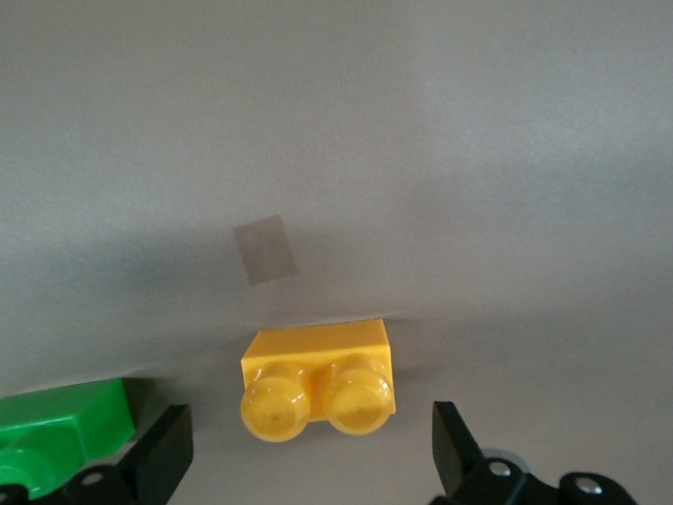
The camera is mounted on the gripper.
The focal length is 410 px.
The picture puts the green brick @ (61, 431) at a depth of 6.6 inches.
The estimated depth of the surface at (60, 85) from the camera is 7.3 inches.
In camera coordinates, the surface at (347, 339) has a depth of 7.0 inches.
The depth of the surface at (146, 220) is 7.6 inches.
